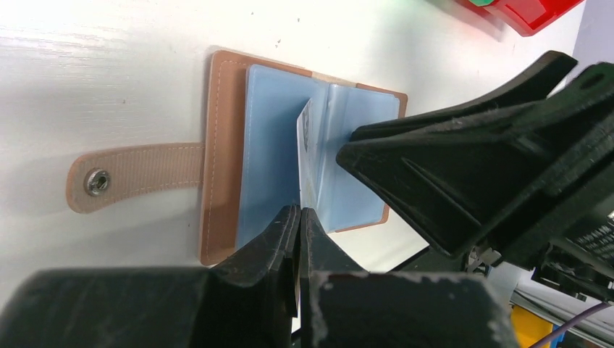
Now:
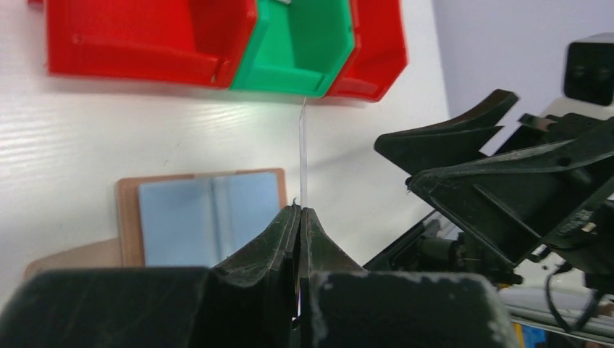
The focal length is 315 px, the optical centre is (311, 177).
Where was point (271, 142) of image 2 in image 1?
[403, 54]
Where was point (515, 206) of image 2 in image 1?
moved
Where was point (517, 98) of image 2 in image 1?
moved
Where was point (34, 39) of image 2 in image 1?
out of view
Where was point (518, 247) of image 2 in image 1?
moved
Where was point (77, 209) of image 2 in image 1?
[154, 81]
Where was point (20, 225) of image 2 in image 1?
[69, 85]
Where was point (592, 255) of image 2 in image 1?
moved
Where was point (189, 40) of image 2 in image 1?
out of view
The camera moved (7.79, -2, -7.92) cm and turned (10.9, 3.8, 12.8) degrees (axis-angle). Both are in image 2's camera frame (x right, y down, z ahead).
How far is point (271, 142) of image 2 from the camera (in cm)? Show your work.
Same point in image 1: (403, 54)
Lens distortion: small
Corrected for the turn = (403, 54) rotated by (-10.9, -3.8, -12.8) degrees = (355, 106)
Disparity in x = 355 − 271 = 84 px
Pixels from centre = 355 − 311 = 44 px
Depth = (focal length × move right − pixels from centre × move ahead) / disparity = (315 × 7.79 − 44 × (-7.92)) / 84 = (2453.85 − (-348.48)) / 84 = 2802.33 / 84 = 33.4 cm
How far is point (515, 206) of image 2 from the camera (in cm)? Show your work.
Same point in image 1: it moved, so can't triangulate
Depth by eye ≈ 18.3 cm
